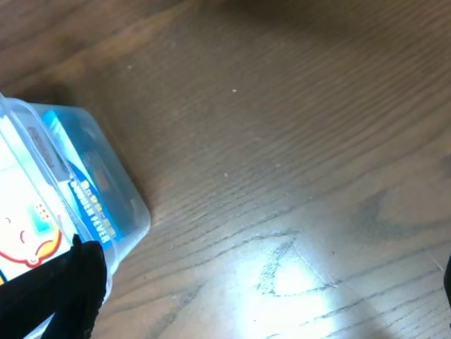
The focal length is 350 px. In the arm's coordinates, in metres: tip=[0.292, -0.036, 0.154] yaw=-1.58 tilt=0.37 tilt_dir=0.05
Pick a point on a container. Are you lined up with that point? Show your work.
Container: at (36, 186)
Spot straight below the gripper: (281, 178)
Gap right in the image ~ -0.137 m
Gap up in the image ~ 0.006 m (as if seen from straight overhead; perspective puts the point's pixel below the landing spot)
Image right, in the arm's axes = (cos(yaw), sin(yaw)) = (cos(-1.58), sin(-1.58)) = (-0.009, -1.000)
Image up, in the arm's axes = (-sin(yaw), cos(yaw)) = (1.000, -0.009)
Move = gap right * image right + gap up * image up = -0.137 * (-0.009, -1.000) + 0.006 * (1.000, -0.009) = (0.007, 0.137) m
New position = tip + move = (0.292, -0.036) + (0.007, 0.137) = (0.299, 0.101) m
Length of the move = sqrt(0.007**2 + 0.137**2) = 0.137 m
Lined up (within 0.02 m)? 0.137 >= 0.02, so no
